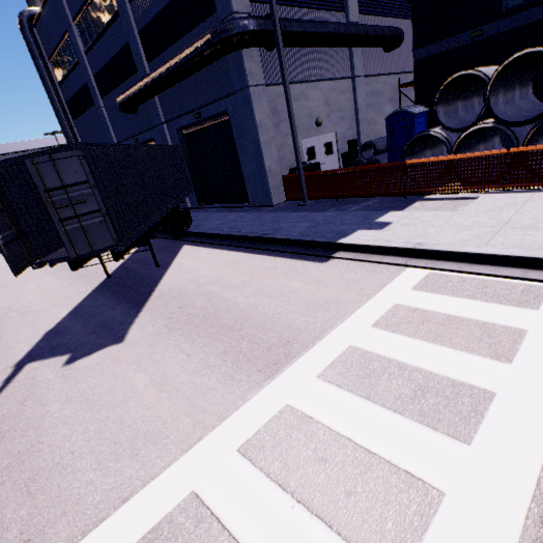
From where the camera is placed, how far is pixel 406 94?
23643mm

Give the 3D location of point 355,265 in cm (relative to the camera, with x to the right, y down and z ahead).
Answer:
(195, -11, 765)

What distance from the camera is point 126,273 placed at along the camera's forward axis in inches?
439

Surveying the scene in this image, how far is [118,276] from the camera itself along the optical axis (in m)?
11.0

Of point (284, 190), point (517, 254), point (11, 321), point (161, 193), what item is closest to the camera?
point (517, 254)

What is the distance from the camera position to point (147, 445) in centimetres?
390

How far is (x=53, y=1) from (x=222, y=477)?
3289 cm

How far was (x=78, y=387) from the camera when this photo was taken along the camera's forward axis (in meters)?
5.38

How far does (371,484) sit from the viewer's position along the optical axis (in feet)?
9.58

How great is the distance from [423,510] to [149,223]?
9791 millimetres

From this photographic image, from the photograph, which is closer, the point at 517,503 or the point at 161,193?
the point at 517,503

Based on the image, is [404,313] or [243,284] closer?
[404,313]

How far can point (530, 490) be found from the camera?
261 cm

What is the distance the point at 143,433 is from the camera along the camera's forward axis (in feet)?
13.4

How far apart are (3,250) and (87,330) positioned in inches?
89.9

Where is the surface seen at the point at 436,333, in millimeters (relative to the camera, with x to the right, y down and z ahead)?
(2390, 902, 4754)

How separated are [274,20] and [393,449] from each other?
568 inches

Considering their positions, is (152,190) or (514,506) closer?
(514,506)

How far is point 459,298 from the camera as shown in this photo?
17.9ft

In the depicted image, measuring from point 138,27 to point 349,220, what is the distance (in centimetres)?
1687

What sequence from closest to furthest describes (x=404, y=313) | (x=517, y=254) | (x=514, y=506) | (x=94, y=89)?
(x=514, y=506), (x=404, y=313), (x=517, y=254), (x=94, y=89)

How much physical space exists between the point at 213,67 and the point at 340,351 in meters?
15.4

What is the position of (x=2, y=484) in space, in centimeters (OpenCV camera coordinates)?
(-317, 252, 380)
